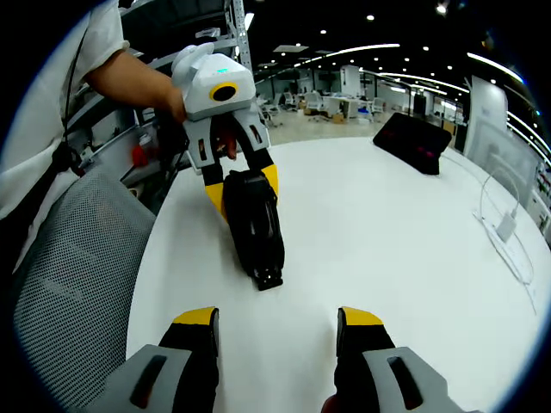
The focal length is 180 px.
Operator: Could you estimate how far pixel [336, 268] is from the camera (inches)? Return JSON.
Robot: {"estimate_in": 6.8}
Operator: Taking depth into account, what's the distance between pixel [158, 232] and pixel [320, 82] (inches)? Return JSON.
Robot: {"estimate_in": 234.1}
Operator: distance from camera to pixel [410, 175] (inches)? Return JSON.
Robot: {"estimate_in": 12.4}
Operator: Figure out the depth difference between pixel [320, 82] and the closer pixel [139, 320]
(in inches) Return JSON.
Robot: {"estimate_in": 161.9}
